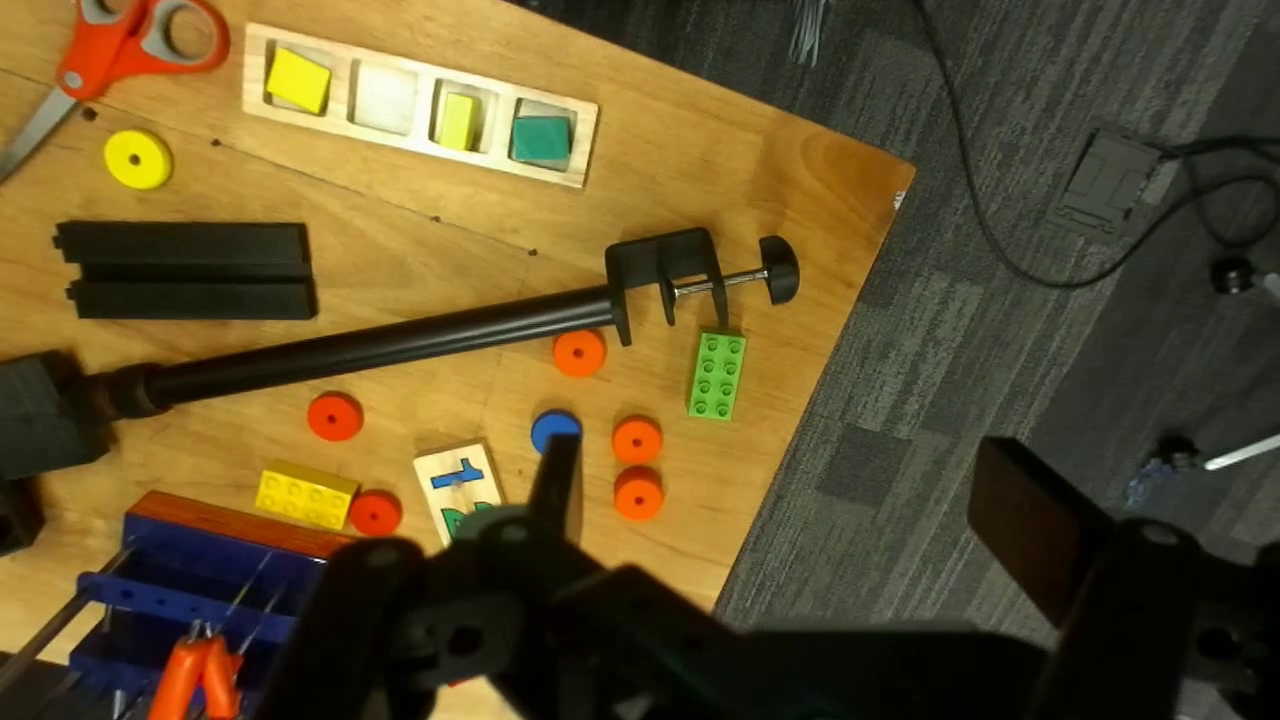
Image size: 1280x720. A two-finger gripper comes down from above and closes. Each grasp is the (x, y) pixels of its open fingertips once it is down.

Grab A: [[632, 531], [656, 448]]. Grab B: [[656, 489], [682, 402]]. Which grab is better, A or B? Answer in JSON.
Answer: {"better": "A", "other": "finger_hits_object"}

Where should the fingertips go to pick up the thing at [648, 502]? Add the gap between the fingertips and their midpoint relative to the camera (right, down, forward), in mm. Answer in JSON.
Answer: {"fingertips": [[601, 492], [674, 486]], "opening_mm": 57, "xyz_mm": [-4, 96, 565]}

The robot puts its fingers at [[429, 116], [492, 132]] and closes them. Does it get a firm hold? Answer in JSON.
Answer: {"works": true}

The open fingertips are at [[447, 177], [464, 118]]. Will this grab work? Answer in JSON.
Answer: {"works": false, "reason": "finger_hits_object"}

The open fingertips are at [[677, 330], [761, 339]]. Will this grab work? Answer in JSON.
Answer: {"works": true}

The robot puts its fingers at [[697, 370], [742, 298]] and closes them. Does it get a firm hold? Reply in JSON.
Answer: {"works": false, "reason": "finger_hits_object"}

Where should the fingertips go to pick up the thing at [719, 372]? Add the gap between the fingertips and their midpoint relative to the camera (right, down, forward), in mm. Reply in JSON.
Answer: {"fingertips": [[677, 365], [749, 373]], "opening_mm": 53, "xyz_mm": [51, 4, 535]}

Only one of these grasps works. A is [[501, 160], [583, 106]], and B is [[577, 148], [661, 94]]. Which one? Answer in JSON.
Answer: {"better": "A", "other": "finger_hits_object"}

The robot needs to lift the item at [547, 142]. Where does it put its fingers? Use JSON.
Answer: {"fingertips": [[542, 100], [545, 173]]}

